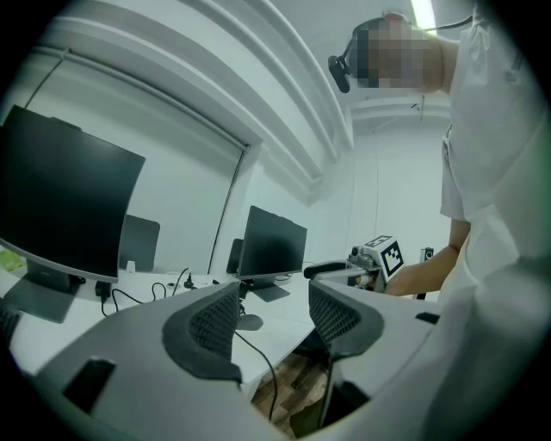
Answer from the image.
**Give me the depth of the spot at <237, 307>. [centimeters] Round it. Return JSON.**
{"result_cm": 9}

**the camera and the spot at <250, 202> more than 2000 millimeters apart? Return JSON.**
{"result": false}

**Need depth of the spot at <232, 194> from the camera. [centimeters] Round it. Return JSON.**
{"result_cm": 100}

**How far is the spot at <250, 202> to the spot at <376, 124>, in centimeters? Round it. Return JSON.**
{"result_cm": 211}

